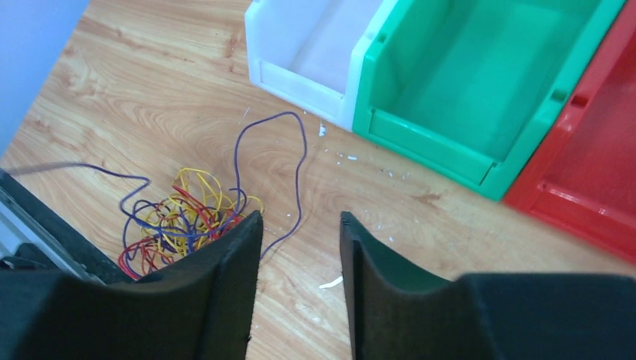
**Question:** Tell me the distance between the surface at (15, 211) and the surface at (191, 99).
[A] 32.4 cm
[B] 58.3 cm
**Answer:** A

**Question:** What is the distance between the camera and the surface at (191, 99)?
[A] 64.2 cm
[B] 38.2 cm
**Answer:** B

**Question:** Estimate the extra distance from the camera to the surface at (15, 211) compared with the surface at (209, 148).
[A] 22.2 cm
[B] 10.3 cm
[C] 2.2 cm
[D] 4.8 cm
**Answer:** B

**Question:** Which object lies further away from the lens, the surface at (488, 112) or the surface at (187, 65)?
[A] the surface at (187, 65)
[B] the surface at (488, 112)
**Answer:** A

**Question:** Which has the lower depth value, the surface at (129, 217) or the surface at (272, 183)?
[A] the surface at (129, 217)
[B] the surface at (272, 183)
**Answer:** B

**Question:** what is distance between the surface at (129, 217) and the surface at (272, 183)
[A] 38.2 cm
[B] 78.5 cm
[C] 18.5 cm
[D] 9.0 cm
**Answer:** C

